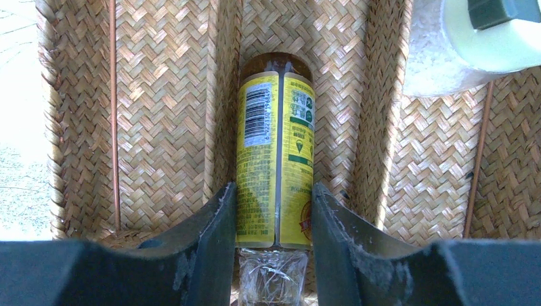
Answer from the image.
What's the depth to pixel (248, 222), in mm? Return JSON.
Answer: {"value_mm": 133}
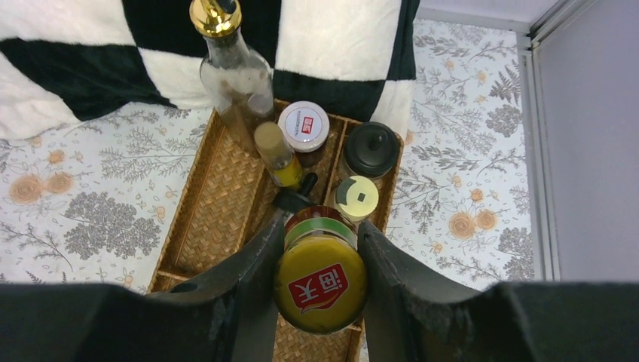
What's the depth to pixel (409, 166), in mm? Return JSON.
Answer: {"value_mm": 496}
